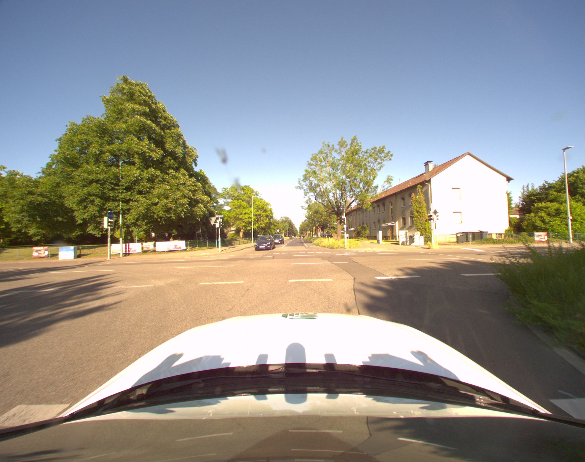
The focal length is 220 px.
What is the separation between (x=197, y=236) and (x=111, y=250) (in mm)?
9017

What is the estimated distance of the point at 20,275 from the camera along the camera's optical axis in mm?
10004

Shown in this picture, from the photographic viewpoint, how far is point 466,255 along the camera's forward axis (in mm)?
12533

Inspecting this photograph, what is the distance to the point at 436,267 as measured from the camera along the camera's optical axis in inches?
347

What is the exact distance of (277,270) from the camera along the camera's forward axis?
29.5ft

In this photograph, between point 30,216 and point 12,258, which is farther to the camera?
point 12,258

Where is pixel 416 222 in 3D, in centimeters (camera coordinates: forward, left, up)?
(2189, -1199, 74)

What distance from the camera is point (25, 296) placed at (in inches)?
242

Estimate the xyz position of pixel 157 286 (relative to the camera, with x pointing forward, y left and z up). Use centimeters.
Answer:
(688, 437, -176)

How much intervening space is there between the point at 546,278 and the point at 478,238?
22321 millimetres

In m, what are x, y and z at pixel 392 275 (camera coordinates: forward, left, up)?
(7.67, -3.37, -1.57)

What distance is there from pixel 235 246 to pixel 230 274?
19058 mm

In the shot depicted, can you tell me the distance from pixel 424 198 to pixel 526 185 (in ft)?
142

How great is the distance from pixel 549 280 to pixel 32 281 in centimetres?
1524

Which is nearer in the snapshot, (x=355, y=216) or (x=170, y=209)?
(x=170, y=209)

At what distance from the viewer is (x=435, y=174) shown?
82.3ft

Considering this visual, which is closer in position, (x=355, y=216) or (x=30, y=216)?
(x=30, y=216)

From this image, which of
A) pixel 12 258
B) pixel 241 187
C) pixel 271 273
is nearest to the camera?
pixel 271 273

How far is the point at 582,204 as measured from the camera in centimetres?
2345

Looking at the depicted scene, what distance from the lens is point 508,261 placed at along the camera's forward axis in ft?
14.8

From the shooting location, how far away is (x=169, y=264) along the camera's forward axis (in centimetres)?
1229

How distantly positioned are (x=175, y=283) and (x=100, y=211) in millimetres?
18898

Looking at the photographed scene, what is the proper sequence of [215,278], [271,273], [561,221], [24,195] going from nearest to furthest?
[215,278], [271,273], [24,195], [561,221]
